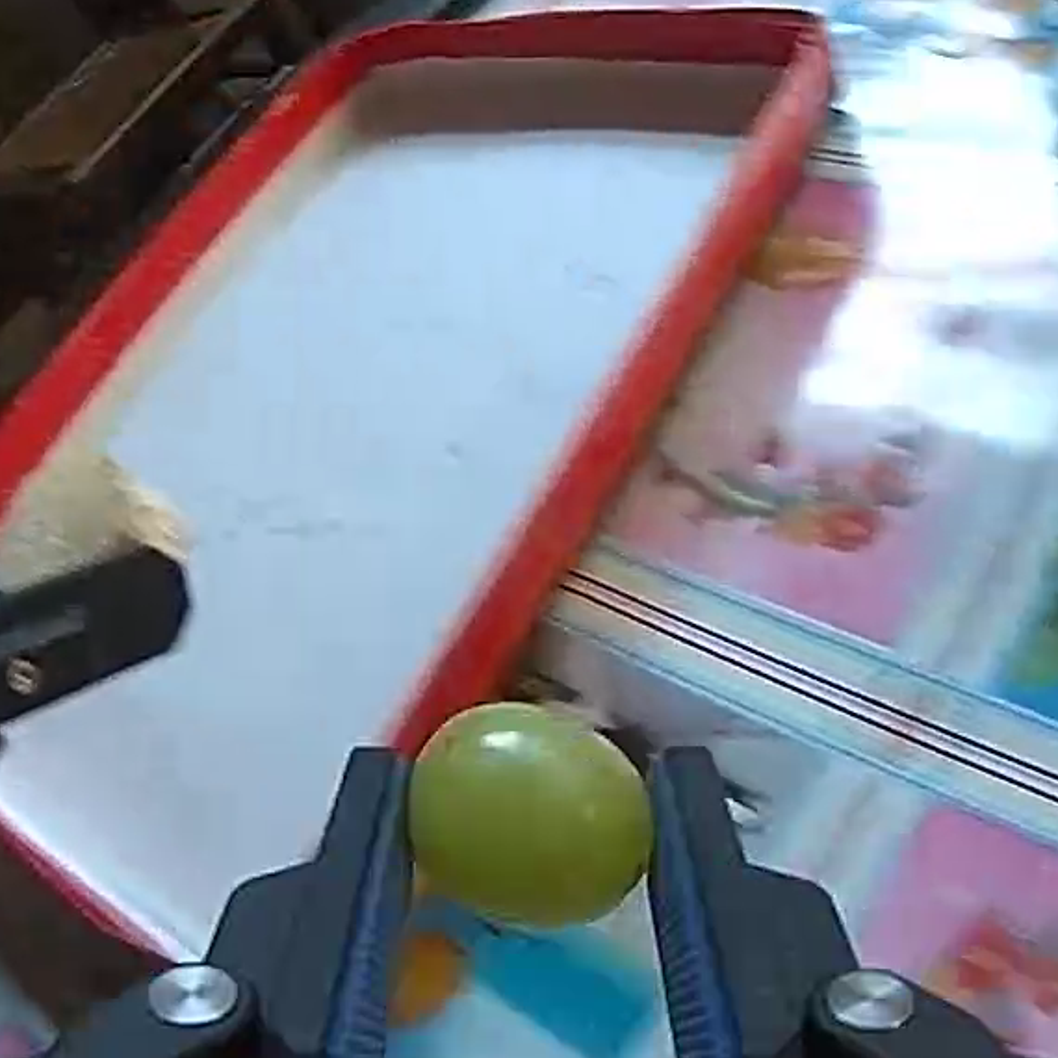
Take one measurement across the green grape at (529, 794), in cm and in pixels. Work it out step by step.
Physical size ≈ 2.3 cm
Edge pixels: (529, 704), (529, 925)
Size in pixels = 925 - 704 = 221 px
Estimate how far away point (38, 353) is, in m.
0.419
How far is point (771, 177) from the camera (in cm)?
27.4
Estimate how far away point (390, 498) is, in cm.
28.2
